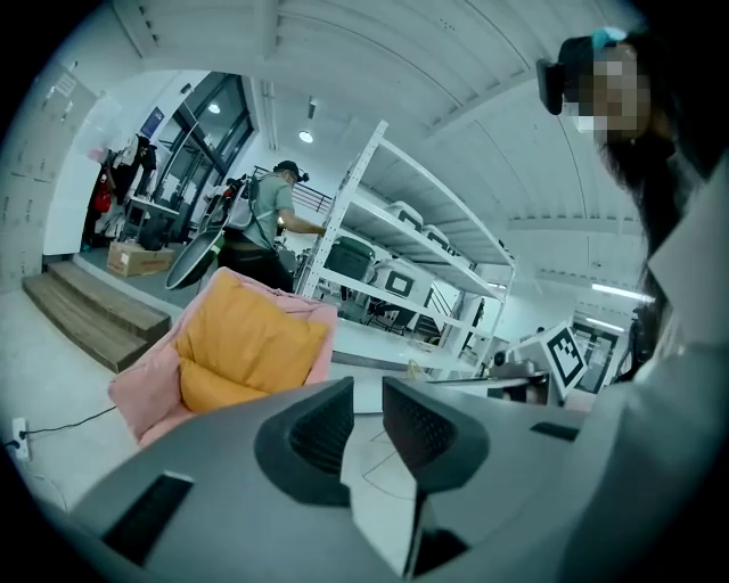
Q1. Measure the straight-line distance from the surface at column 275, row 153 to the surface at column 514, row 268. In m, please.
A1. 7.3

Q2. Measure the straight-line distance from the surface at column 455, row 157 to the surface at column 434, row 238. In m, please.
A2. 1.2

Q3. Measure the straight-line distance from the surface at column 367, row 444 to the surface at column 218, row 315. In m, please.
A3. 1.2

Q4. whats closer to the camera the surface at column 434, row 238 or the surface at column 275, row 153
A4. surface at column 434, row 238

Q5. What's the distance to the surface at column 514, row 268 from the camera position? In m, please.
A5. 1.5

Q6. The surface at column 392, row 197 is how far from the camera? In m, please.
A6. 1.4

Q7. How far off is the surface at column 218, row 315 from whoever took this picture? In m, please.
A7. 0.5

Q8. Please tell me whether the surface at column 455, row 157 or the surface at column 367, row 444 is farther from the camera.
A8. surface at column 455, row 157

